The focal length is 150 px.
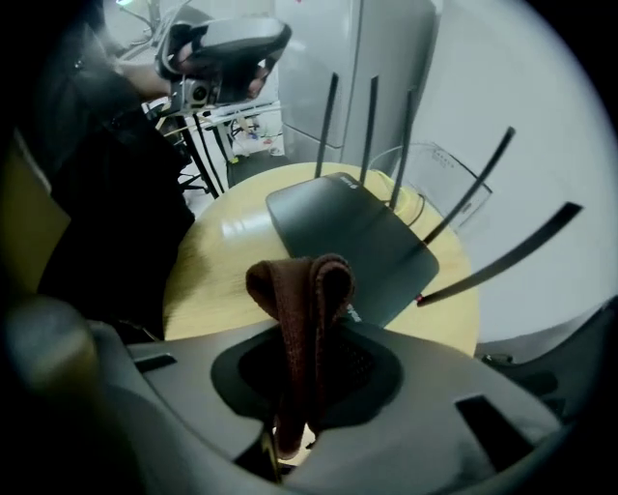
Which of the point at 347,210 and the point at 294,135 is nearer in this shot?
the point at 347,210

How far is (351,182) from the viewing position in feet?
0.836

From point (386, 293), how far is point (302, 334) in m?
0.120

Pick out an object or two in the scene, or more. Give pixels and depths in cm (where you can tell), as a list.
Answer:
- cloth (300, 286)
- router (339, 233): 19.5 cm

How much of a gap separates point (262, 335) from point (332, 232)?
0.154 metres

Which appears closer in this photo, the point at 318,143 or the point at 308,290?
the point at 308,290

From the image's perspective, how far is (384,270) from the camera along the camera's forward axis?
167 millimetres

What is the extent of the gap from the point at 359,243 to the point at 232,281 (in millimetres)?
193

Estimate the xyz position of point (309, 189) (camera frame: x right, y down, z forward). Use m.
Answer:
(0.000, -0.093, 0.241)

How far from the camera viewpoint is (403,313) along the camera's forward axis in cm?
18.0

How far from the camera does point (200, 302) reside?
0.181m

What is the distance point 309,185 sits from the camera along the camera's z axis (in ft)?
0.813

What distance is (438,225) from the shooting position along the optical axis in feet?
0.549

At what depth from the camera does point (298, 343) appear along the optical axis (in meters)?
0.076

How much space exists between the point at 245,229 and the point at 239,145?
279.1 centimetres

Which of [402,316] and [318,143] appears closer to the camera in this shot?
[402,316]

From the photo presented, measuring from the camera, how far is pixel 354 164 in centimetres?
64.8

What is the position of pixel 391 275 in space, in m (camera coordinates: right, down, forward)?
(0.102, 0.038, 0.163)
